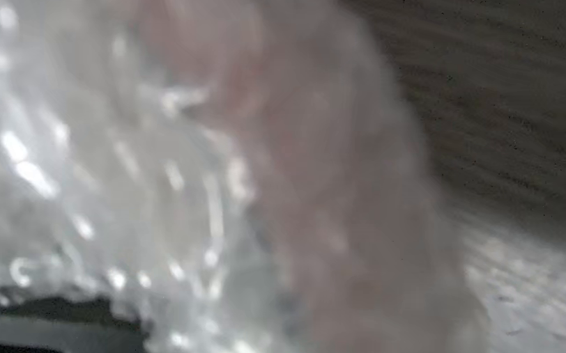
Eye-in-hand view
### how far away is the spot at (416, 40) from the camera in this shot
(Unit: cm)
Approx. 8.8 cm.

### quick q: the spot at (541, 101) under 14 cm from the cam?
Yes.

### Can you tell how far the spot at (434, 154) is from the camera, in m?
Approx. 0.095 m.

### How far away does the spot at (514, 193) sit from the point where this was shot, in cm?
Approx. 9.1 cm.

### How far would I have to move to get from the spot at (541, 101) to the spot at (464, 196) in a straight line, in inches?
Approx. 0.7 in.

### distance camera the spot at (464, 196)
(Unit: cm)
Approx. 9.6 cm.

